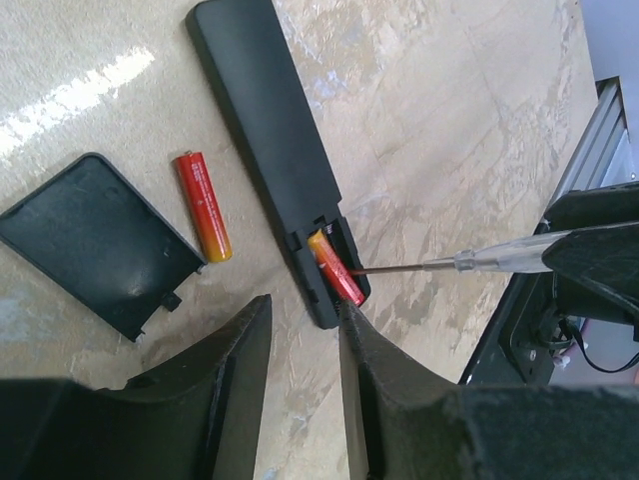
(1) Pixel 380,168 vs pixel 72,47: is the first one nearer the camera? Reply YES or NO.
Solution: NO
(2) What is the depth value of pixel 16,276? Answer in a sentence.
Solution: From the viewpoint of this photo, pixel 16,276 is 4.7 inches away.
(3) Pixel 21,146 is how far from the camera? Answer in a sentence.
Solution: As far as I can tell, pixel 21,146 is 4.7 inches from the camera.
